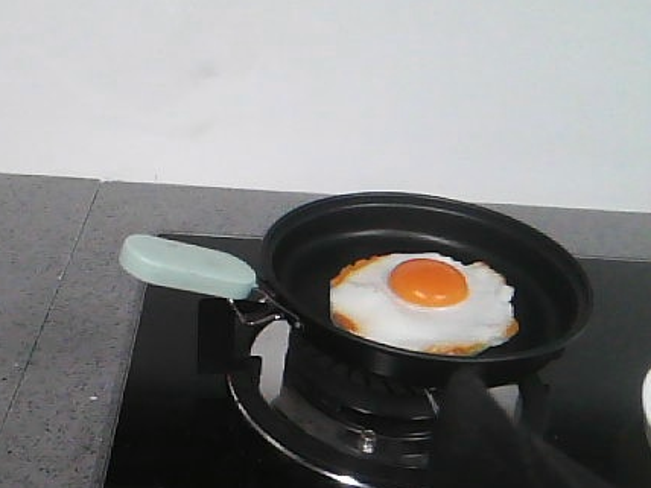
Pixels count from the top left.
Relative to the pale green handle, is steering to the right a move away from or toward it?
away from
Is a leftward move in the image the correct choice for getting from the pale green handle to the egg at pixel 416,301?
no
